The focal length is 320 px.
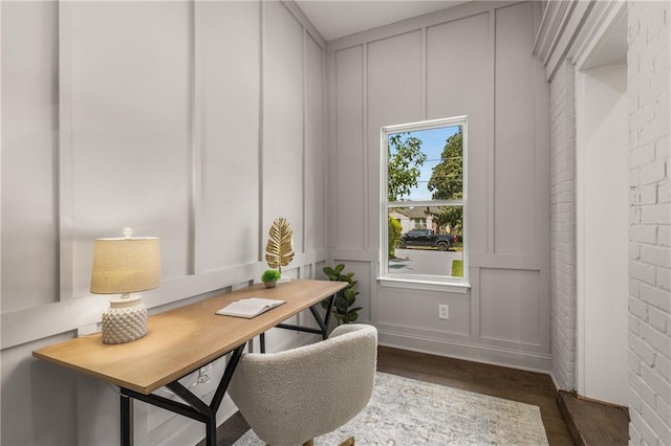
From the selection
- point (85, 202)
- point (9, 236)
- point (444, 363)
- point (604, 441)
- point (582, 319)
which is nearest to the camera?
point (9, 236)

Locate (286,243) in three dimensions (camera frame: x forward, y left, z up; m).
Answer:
(2.21, 0.34, -0.14)

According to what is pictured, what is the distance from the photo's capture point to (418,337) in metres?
2.94

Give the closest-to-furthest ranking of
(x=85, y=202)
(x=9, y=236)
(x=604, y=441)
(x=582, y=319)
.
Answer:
(x=9, y=236)
(x=85, y=202)
(x=604, y=441)
(x=582, y=319)

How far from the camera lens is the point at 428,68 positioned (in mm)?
2885

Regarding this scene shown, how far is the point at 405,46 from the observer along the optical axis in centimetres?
297

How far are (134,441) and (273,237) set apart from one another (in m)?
1.26

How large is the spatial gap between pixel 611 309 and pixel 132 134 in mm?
2759

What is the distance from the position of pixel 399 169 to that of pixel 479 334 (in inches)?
64.5

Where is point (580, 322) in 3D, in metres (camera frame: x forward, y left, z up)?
(1.99, -1.52, -0.62)

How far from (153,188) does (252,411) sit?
3.62 ft

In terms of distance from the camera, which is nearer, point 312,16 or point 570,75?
point 570,75

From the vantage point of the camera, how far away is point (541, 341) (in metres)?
2.55

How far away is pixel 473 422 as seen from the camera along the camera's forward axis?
192 centimetres

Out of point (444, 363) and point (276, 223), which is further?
point (444, 363)

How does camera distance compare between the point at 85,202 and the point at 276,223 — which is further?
the point at 276,223

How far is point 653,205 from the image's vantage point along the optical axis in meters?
1.15

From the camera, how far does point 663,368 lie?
1.08 metres

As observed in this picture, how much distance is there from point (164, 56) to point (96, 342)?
135cm

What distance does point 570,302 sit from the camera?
2033 millimetres

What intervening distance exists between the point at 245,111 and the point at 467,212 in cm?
198

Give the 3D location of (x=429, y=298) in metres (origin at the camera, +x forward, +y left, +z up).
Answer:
(2.92, -0.85, -0.69)

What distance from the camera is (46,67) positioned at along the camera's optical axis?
3.80 ft
